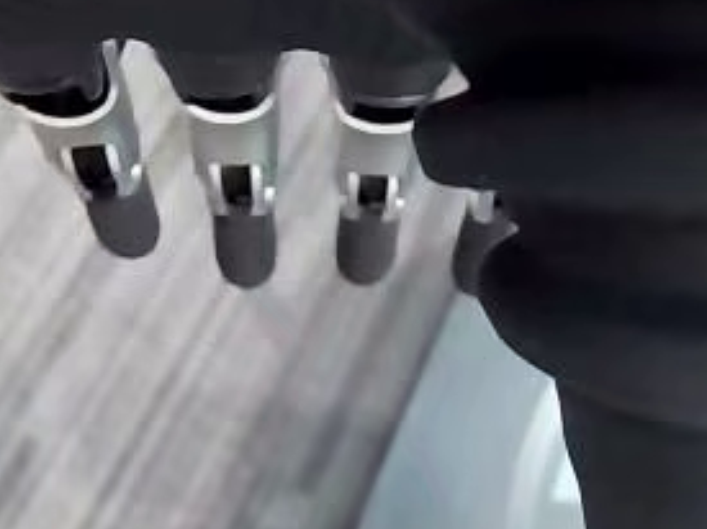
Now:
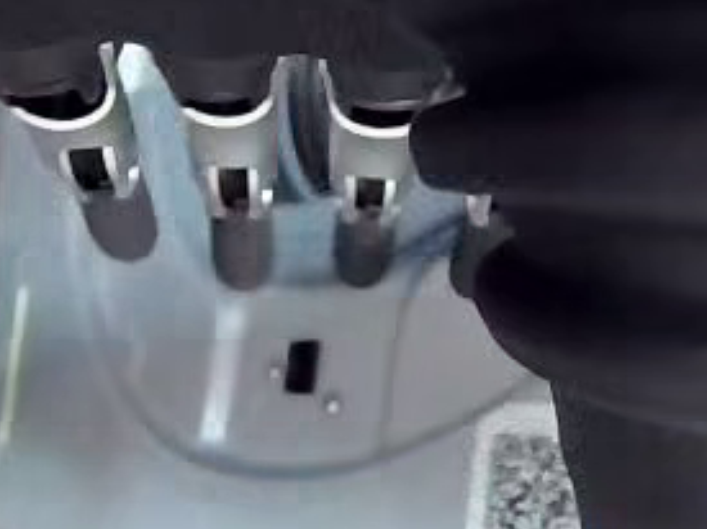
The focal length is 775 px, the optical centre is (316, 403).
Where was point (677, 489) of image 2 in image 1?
on the gripper
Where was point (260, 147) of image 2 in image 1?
on the gripper
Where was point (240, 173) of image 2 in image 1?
on the gripper
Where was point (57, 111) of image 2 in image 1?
on the gripper
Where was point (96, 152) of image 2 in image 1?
on the gripper
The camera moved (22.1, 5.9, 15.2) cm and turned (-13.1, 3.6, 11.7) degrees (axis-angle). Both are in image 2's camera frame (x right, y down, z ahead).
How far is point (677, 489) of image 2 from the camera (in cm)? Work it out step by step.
In image 1: it moves with the camera, so can't triangulate
Estimated depth ≈ 5.5 cm
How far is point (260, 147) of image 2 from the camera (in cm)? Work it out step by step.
In image 1: it moves with the camera, so can't triangulate
Estimated depth ≈ 14.6 cm
